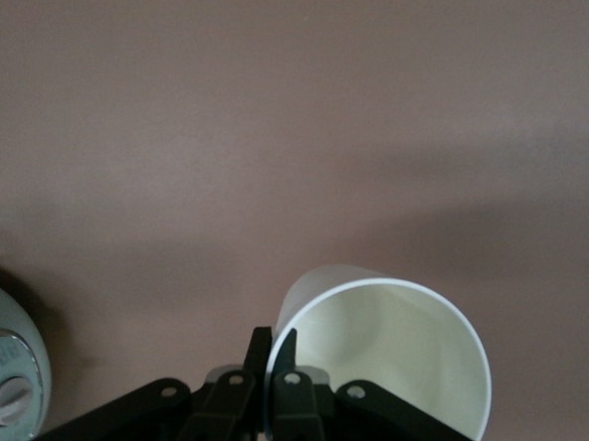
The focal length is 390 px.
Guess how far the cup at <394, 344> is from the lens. About 196 mm
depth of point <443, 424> About 97 mm
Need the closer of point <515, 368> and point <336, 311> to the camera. Point <336, 311>
